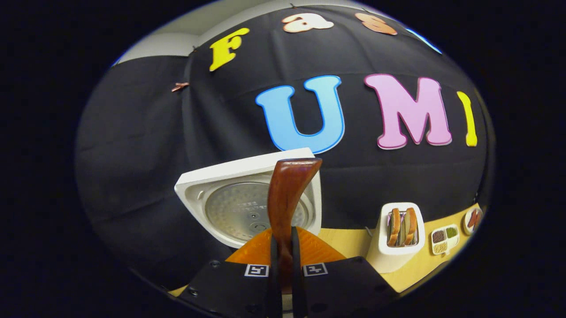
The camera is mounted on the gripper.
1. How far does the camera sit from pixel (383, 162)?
43 cm or so.
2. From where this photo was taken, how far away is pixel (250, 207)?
Roughly 22 cm from the viewpoint.
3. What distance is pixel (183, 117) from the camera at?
It's roughly 60 cm from the lens.
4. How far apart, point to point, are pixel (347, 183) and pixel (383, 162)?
17 cm or so.
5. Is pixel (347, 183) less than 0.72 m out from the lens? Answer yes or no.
yes
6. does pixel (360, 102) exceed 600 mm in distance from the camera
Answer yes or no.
no
